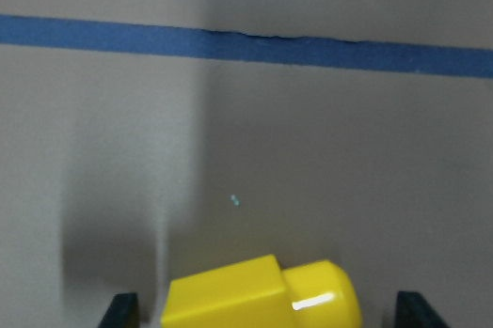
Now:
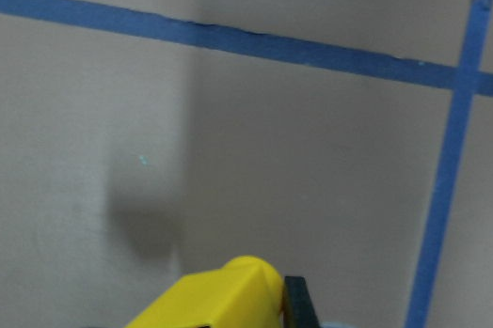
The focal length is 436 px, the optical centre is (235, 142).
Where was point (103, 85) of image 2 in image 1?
[184, 117]
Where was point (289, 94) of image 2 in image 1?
[398, 109]
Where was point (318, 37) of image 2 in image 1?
[428, 38]
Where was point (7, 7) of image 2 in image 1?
[72, 40]
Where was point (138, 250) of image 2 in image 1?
hidden
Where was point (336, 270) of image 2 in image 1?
[469, 314]
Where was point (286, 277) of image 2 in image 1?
on the gripper
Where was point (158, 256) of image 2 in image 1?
hidden
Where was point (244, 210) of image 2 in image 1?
[354, 249]
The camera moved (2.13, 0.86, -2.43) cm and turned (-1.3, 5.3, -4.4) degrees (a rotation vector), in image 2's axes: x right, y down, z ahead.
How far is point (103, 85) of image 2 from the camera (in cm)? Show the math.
In image 1: (184, 117)
Lens distortion: small
With the camera's turn undone = (184, 117) rotated by (1.3, -5.3, 4.4) degrees = (145, 101)
Shift in x = 145 - 103 = 42 px
Pixels from centre = 145 - 235 = -90 px
Depth = (focal length * move right - pixels from centre * move ahead) / shift = (436 * 2.13 - (-90) * (-2.43)) / 42 = (928.68 - 218.7) / 42 = 709.98 / 42 = 16.9 cm
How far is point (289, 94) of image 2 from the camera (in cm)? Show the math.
In image 1: (398, 109)
Lens distortion: small
With the camera's turn undone = (398, 109) rotated by (1.3, -5.3, 4.4) degrees = (356, 111)
Shift in x = 356 - 289 = 67 px
Pixels from centre = 356 - 235 = 121 px
Depth = (focal length * move right - pixels from centre * move ahead) / shift = (436 * 2.13 - 121 * (-2.43)) / 67 = (928.68 - (-294.03)) / 67 = 1222.71 / 67 = 18.2 cm
